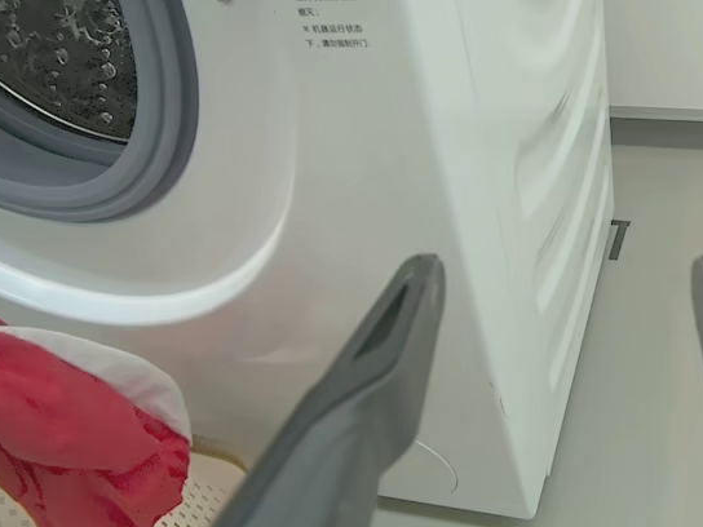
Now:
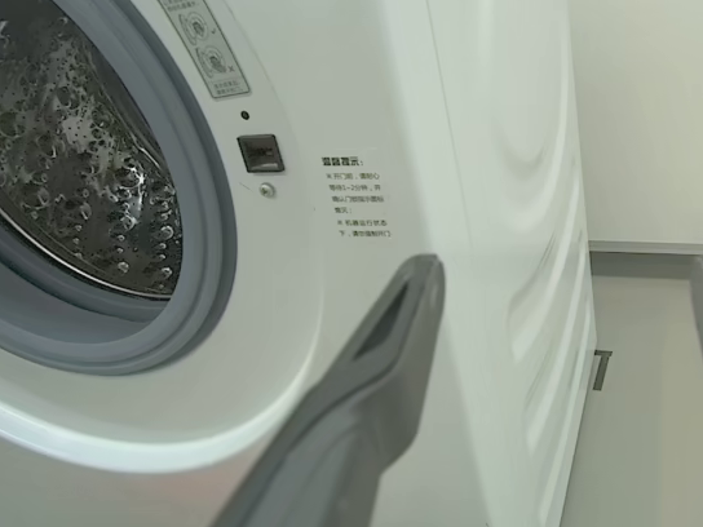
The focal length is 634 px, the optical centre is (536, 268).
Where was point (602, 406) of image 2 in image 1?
[618, 276]
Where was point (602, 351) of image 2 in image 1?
[620, 221]
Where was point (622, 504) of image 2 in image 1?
[632, 375]
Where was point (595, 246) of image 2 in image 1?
[615, 111]
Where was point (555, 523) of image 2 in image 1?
[562, 391]
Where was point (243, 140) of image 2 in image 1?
out of view
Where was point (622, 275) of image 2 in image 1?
[643, 144]
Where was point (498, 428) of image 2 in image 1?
[501, 286]
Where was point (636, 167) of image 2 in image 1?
[663, 20]
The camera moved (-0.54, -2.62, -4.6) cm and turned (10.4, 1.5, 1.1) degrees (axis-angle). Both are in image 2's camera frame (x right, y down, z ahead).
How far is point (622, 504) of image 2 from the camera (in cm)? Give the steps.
Same point in image 1: (632, 375)
Lens distortion: small
Corrected for the turn = (632, 375) rotated by (-10.4, -1.5, -1.1) degrees = (623, 496)
Parallax in y = 496 - 504 = -8 px, too small to triangulate
Depth ~ 67.8 cm
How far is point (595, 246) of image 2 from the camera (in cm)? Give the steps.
Same point in image 1: (615, 111)
Lens distortion: small
Corrected for the turn = (615, 111) rotated by (-10.4, -1.5, -1.1) degrees = (594, 228)
Parallax in y = 228 - 246 = -18 px
Pixels from centre = 228 - 268 = -40 px
Depth = (focal length * move down - pixels from centre * move ahead) / parallax = (634 * (-2.62) - (-40) * (-4.6)) / (-18) = (-1661.08 - 184) / (-18) = -1845.08 / (-18) = 102.5 cm
